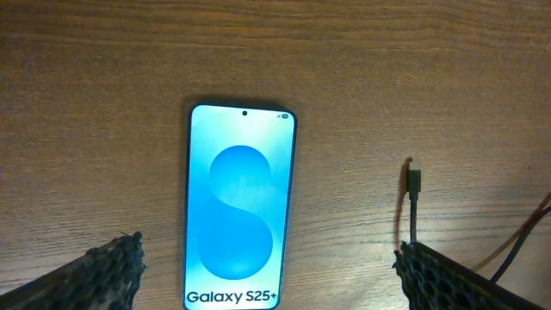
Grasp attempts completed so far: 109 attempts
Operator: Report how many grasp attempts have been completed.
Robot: 109 grasp attempts have been completed so far.
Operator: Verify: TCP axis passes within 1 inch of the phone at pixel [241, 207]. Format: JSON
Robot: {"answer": false}
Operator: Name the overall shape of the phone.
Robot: Rectangle with rounded corners
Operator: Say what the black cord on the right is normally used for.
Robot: Charging or connecting electronic devices
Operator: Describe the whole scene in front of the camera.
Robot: A smartphone with a bright blue screen lies face up on a brown wood-grain surface. To its right is a dark cable with its connector pointing away from the camera. Two black gripper fingers reach in from the lower left and lower right edges.
